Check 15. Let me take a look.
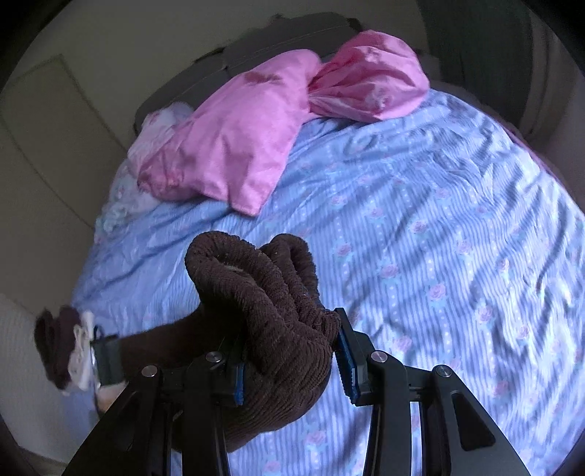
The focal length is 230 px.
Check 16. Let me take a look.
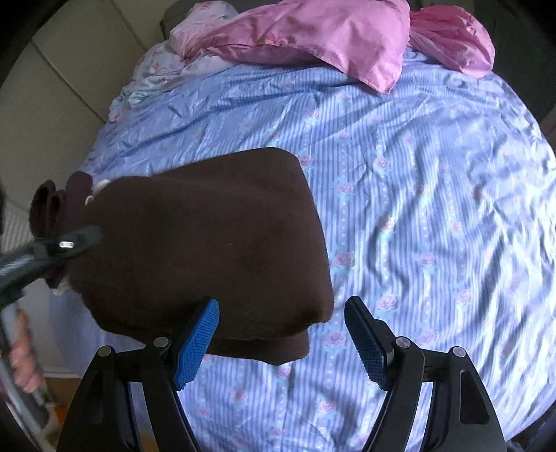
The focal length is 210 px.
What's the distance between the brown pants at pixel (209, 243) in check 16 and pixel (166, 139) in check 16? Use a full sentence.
distance from the brown pants at pixel (209, 243) in check 16 to pixel (166, 139) in check 16 is roughly 37.5 centimeters

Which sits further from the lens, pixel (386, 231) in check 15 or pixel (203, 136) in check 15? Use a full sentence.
Depth comparison of pixel (203, 136) in check 15 and pixel (386, 231) in check 15: the farther is pixel (203, 136) in check 15.

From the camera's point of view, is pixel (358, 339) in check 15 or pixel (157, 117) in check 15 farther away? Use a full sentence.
Ranking pixel (157, 117) in check 15 and pixel (358, 339) in check 15 by depth, the farther comes out as pixel (157, 117) in check 15.

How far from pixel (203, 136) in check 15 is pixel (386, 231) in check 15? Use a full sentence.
Pixel (386, 231) in check 15 and pixel (203, 136) in check 15 are 38.6 centimeters apart.

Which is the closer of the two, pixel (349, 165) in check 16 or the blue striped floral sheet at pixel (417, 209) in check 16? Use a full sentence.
Of pixel (349, 165) in check 16 and the blue striped floral sheet at pixel (417, 209) in check 16, nearest the camera position is the blue striped floral sheet at pixel (417, 209) in check 16.

